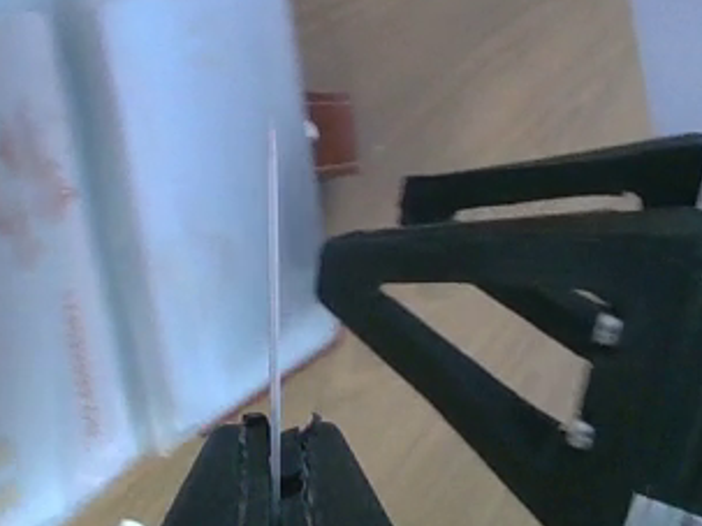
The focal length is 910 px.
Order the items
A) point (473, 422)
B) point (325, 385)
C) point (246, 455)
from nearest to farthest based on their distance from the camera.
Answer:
point (246, 455), point (473, 422), point (325, 385)

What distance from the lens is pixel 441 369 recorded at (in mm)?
189

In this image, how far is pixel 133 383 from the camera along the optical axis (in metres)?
0.17

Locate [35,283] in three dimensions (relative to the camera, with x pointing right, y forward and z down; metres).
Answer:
(-0.054, 0.152, 0.004)

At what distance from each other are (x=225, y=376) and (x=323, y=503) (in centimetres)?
12.0

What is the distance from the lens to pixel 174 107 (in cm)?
17.7

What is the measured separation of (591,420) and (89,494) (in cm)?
9.0

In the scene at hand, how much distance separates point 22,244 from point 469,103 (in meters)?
0.20

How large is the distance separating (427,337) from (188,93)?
2.75 inches

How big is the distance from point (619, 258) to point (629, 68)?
0.36 metres

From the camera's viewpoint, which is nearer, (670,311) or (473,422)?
(670,311)

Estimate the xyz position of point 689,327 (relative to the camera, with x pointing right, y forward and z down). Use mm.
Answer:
(55, 155, 10)

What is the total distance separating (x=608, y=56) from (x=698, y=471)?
33.3cm

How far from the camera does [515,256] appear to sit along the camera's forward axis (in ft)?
0.56

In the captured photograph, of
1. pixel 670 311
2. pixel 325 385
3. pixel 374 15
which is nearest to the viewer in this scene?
pixel 670 311

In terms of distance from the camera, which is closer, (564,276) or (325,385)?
(564,276)

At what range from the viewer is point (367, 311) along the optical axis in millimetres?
195

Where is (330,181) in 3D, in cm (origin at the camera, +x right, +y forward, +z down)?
(-0.6, 24.7, -2.2)

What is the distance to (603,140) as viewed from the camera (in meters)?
0.45

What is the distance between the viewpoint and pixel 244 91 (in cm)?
19.5

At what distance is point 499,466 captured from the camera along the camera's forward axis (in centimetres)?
18.4

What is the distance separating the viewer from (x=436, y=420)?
299 millimetres
